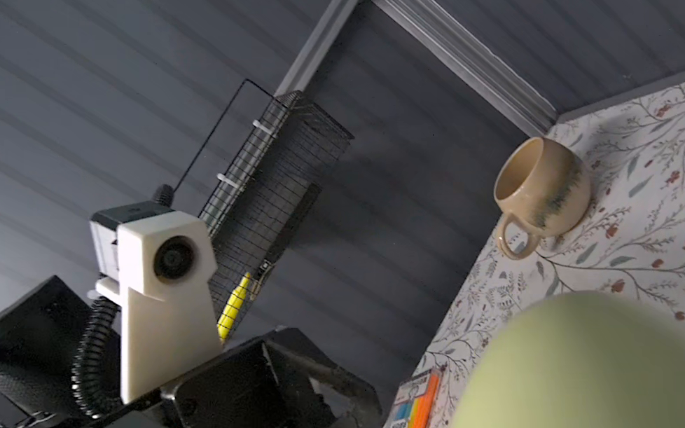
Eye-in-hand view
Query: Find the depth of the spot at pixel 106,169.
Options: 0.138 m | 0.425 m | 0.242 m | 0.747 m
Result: 0.747 m
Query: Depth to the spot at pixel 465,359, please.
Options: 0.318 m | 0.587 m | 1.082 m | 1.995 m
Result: 0.587 m
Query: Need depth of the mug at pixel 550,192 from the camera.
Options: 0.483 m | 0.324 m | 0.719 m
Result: 0.483 m
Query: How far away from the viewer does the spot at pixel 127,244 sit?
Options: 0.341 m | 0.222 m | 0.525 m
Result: 0.222 m
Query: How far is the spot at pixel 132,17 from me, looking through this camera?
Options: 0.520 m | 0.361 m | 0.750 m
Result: 0.750 m
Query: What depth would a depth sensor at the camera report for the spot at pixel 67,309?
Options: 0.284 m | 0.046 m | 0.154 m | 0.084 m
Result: 0.284 m
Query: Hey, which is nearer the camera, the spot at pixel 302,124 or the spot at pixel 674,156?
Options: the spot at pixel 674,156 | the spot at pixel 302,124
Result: the spot at pixel 674,156
